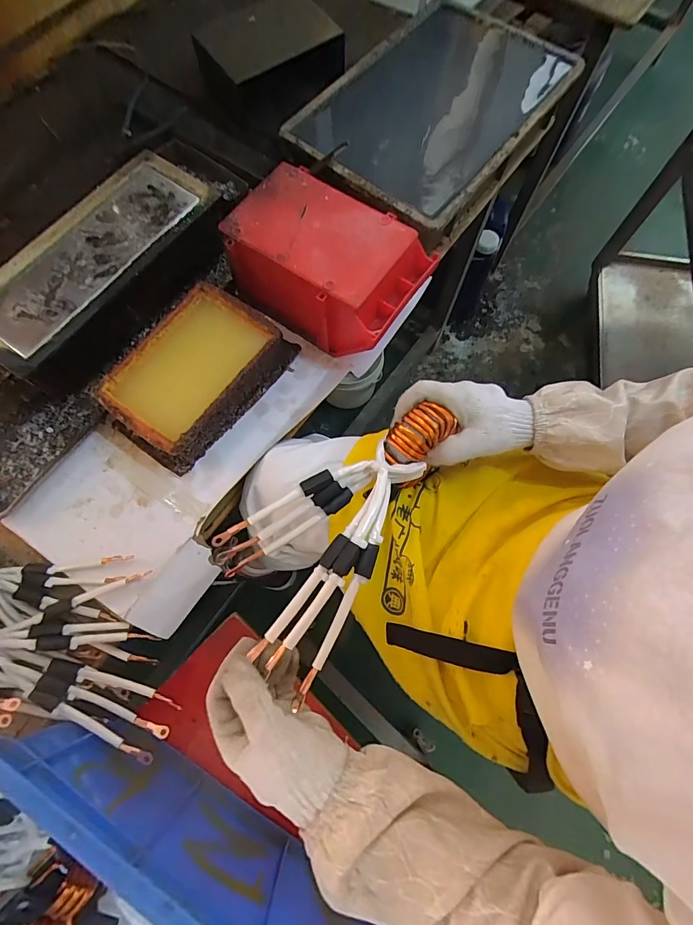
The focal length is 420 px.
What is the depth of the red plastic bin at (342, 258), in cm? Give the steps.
Opposite edges: (237, 205), (400, 312)
True size ≈ 24.8 cm
Size in the image = √((400 − 237)² + (312 − 205)²) = 195 px
Distance from the camera = focal length × true size / size in the image = 420 × 24.8 / 195 = 53.4 cm
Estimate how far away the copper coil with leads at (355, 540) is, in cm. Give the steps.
Opposite edges: (420, 403), (266, 677)
True size ≈ 28.6 cm
Size in the image = √((420 − 266)² + (677 − 403)²) = 314 px
Distance from the camera = focal length × true size / size in the image = 420 × 28.6 / 314 = 38.3 cm
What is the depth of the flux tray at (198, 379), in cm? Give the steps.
Opposite edges: (258, 312), (133, 442)
True size ≈ 22.5 cm
Size in the image = √((258 − 133)² + (442 − 312)²) = 180 px
Distance from the camera = focal length × true size / size in the image = 420 × 22.5 / 180 = 52.5 cm
